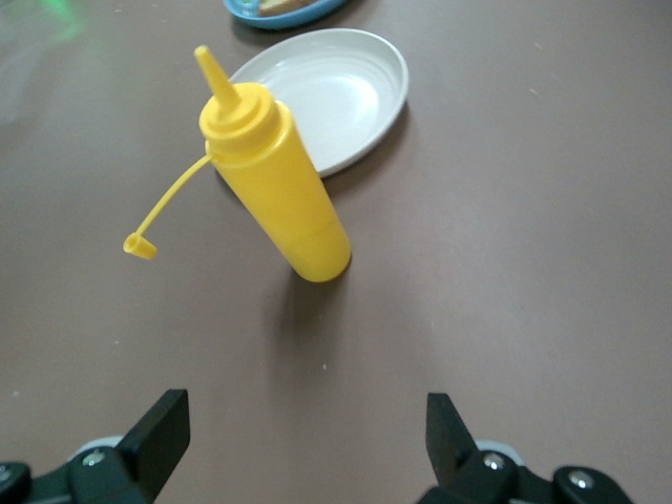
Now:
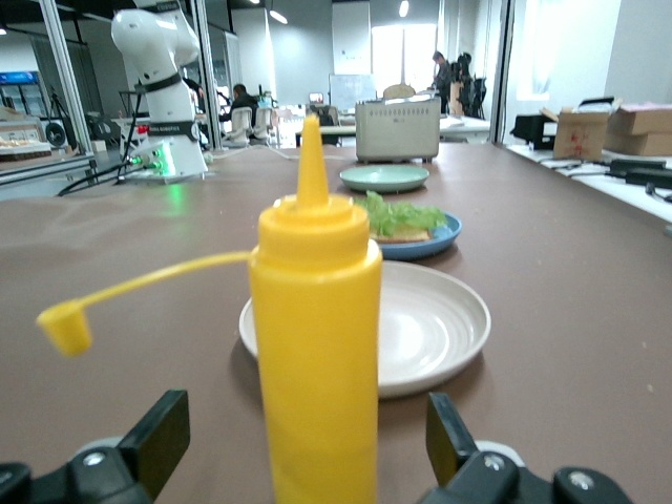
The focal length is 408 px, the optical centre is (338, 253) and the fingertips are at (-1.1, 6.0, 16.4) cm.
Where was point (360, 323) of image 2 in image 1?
[297, 167]
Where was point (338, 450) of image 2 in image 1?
[314, 231]
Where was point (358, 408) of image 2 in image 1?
[316, 207]
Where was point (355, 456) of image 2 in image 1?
[325, 229]
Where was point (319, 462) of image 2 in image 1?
[306, 241]
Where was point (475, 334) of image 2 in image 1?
[396, 85]
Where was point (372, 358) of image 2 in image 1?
[313, 178]
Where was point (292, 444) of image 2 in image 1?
[287, 239]
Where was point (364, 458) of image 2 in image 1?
[331, 227]
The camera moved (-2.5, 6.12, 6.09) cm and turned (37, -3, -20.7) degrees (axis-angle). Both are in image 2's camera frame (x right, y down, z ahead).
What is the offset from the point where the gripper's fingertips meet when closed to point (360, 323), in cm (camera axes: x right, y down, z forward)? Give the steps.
Same point in image 1: (297, 167)
Lens distortion: small
Without the rotation = (297, 167) rotated by (-37, 3, 20.7) degrees = (301, 431)
Disparity in y = 431 - 323 = 108 px
Pixels from centre = 431 - 253 = 178 px
Depth = (focal length * move down - pixels from centre * move ahead) / disparity = (408 * 6.12 - 178 * 6.09) / 108 = (2496.96 - 1084.02) / 108 = 1412.94 / 108 = 13.1 cm
Right of the camera = (x - centre x) * depth / focal length = (360 - 338) * 13.1 / 408 = 0.7 cm
Down from the camera = (y - centre y) * depth / focal length = (323 - 253) * 13.1 / 408 = 2.2 cm
From the fingertips = (right, down, depth) - fingertips = (0.7, 2.2, 13.1) - (-1.1, 6.0, 16.4) = (1.8, -3.8, -3.3) cm
Between the fingers? no
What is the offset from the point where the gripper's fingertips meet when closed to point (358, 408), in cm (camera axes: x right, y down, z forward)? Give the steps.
Same point in image 1: (316, 207)
Lens distortion: small
Without the rotation = (316, 207) rotated by (-37, 3, 20.7) degrees = (303, 485)
Disparity in y = 485 - 408 = 77 px
Pixels from centre = 485 - 253 = 232 px
Depth = (focal length * move down - pixels from centre * move ahead) / disparity = (408 * 6.12 - 232 * 6.09) / 77 = (2496.96 - 1412.88) / 77 = 1084.08 / 77 = 14.1 cm
Right of the camera = (x - centre x) * depth / focal length = (358 - 338) * 14.1 / 408 = 0.7 cm
Down from the camera = (y - centre y) * depth / focal length = (408 - 253) * 14.1 / 408 = 5.4 cm
From the fingertips = (right, down, depth) - fingertips = (0.7, 5.4, 14.1) - (-1.1, 6.0, 16.4) = (1.8, -0.6, -2.3) cm
Between the fingers? yes
